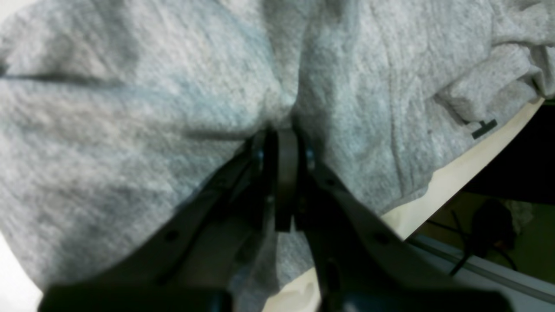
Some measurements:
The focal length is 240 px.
* **the surface at [372, 147] distance to camera:** 6.0 inches
* **the T-shirt @ [173, 86] distance to camera:** 4.0 inches
* **the surface at [95, 160] distance to camera:** 3.6 inches
